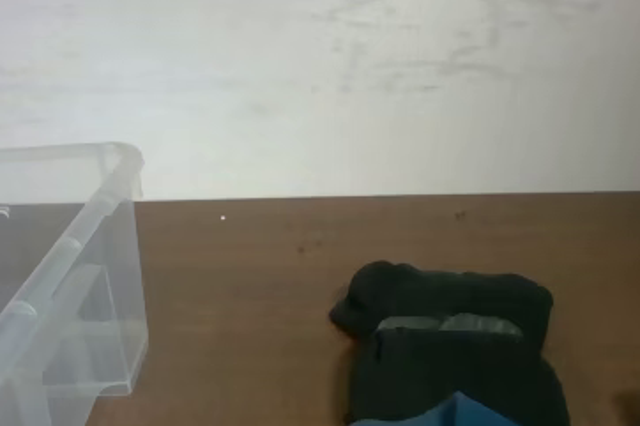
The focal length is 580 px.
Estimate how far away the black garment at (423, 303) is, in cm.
39.1
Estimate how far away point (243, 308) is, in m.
0.446
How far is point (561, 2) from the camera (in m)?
0.515
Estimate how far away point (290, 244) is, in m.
0.534
